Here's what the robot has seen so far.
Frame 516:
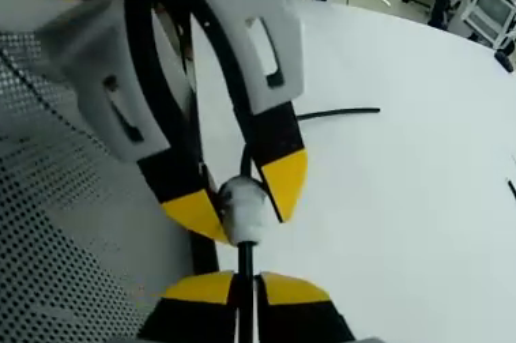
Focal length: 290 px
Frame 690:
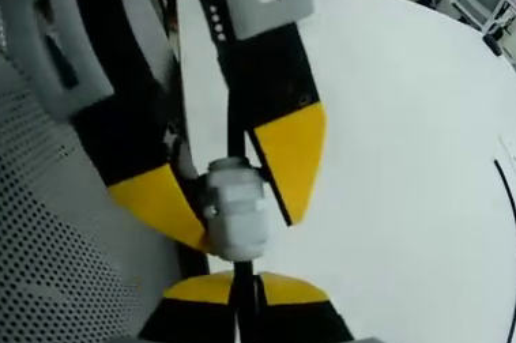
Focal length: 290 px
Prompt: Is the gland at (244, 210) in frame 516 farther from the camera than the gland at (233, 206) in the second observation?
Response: Yes

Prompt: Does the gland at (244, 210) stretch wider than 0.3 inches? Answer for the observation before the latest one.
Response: Yes

